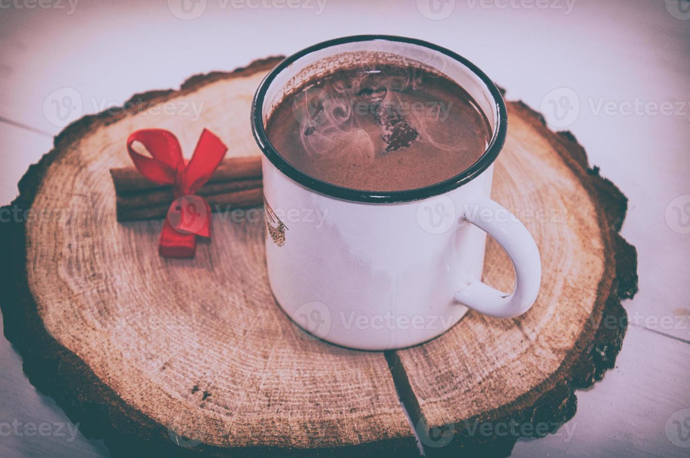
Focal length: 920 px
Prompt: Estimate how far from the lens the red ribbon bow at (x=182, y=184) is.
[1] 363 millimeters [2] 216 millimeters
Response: [1] 363 millimeters

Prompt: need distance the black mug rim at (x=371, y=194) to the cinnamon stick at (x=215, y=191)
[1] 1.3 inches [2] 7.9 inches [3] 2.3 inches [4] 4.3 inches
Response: [4] 4.3 inches

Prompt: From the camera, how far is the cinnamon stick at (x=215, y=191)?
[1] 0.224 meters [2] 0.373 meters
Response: [2] 0.373 meters

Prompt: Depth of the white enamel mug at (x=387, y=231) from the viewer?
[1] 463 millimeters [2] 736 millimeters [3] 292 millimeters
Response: [3] 292 millimeters

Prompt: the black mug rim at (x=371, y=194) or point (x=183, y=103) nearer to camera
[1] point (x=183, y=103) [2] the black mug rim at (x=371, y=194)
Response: [2] the black mug rim at (x=371, y=194)

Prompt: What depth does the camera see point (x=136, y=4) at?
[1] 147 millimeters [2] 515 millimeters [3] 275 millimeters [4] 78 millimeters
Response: [2] 515 millimeters

